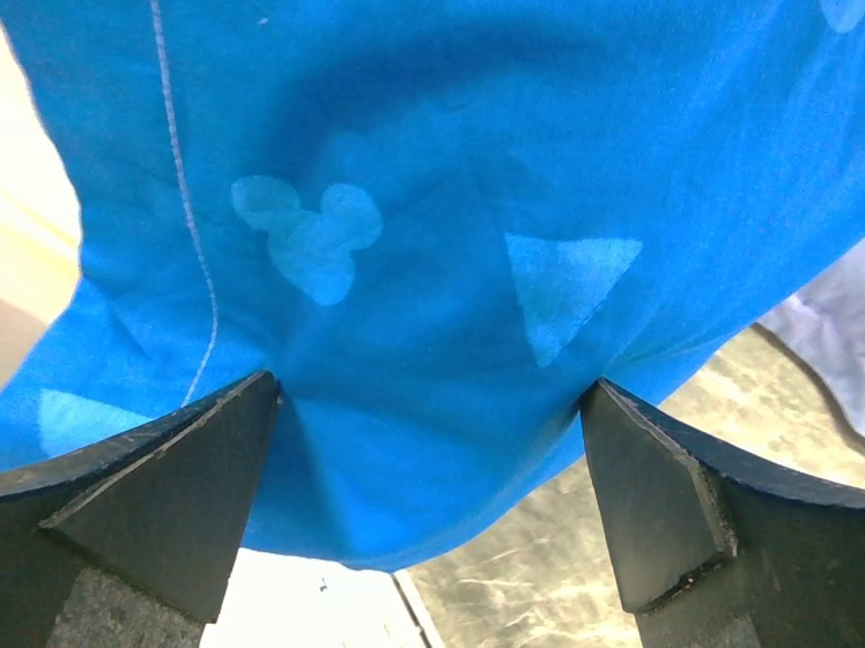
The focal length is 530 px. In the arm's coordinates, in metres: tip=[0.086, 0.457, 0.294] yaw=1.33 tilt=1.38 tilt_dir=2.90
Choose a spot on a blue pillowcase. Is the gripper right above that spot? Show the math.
Blue pillowcase: pixel (406, 203)
Where the gripper would land: (423, 386)
Gap right in the picture ~ -0.002 m
Gap up in the picture ~ 0.023 m
Picture right, in the arm's axes = (cos(yaw), sin(yaw)) = (cos(1.33), sin(1.33)) = (0.238, 0.971)
Picture up, in the arm's axes = (-sin(yaw), cos(yaw)) = (-0.971, 0.238)
Move = gap right * picture right + gap up * picture up = -0.002 * (0.238, 0.971) + 0.023 * (-0.971, 0.238) = (-0.023, 0.004) m
Target = tip + move = (0.086, 0.457) + (-0.023, 0.004) = (0.063, 0.461) m
Length of the move = sqrt((-0.023)**2 + 0.004**2) = 0.023 m
Lined up (within 0.02 m)? 0.023 >= 0.02, so no
